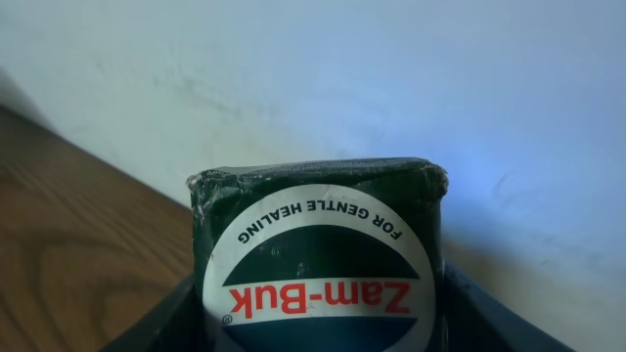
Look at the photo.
1. From this vantage point, how far off is point [357, 111] (cm)?
about 18.1 centimetres
2. Is point [268, 278] less than 4.7 centimetres away from where the picture was taken? Write 1 for yes and 0 for no.
0
3. Depth reading at point [111, 252] (cm)?
about 28.6 centimetres
4. what is distance between point [286, 263] and point [268, 278]
Answer in cm.
about 0.5 centimetres
5. Hey, which is nearer the camera, point [536, 17] or point [286, 263]?
point [286, 263]
6. Please give distance of point [536, 17] from point [478, 23]. Answer in cm.
about 2.0 centimetres
7. What depth does the camera see point [374, 113] at (cm)?
about 17.6 centimetres
8. distance camera point [478, 23]
Answer in cm.
about 13.0 centimetres
